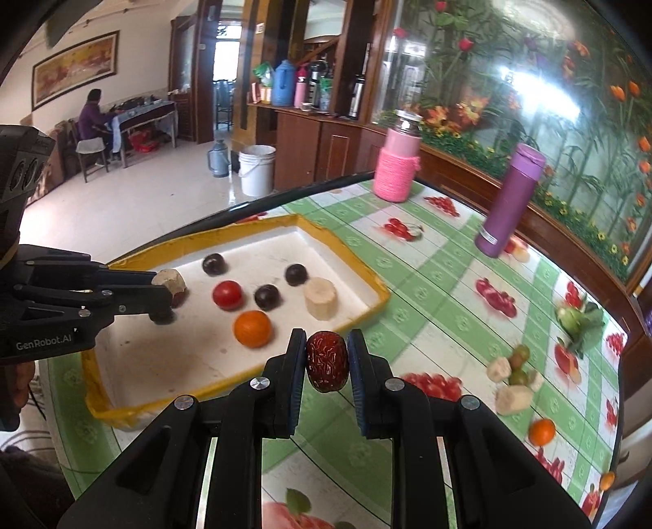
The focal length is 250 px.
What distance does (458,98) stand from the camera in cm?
88.7

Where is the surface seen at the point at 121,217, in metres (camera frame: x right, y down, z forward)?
(-1.700, -0.458, 1.555)

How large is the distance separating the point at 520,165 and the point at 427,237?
21.9cm

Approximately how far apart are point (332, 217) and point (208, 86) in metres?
3.658

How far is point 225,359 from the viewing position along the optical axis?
0.209 metres

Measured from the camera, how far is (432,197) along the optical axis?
535mm

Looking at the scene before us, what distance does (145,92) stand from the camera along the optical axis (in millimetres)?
2685

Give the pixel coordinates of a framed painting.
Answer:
[75,67]

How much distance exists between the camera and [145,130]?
8.750 ft

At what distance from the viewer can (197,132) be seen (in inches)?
113.46

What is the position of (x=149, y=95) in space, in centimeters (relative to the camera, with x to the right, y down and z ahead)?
(-308.7, -311.3, 276.5)

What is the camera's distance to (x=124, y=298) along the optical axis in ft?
0.362

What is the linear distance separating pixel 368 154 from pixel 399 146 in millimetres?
1048

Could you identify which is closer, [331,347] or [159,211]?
[331,347]

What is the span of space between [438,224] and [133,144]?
4.210m

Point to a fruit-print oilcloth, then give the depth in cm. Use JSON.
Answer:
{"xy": [428, 285], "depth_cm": 31.9}

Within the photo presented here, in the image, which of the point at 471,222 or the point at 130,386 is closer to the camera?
the point at 130,386

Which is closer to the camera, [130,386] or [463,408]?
[463,408]

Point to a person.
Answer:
[93, 118]

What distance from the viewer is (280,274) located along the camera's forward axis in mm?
296
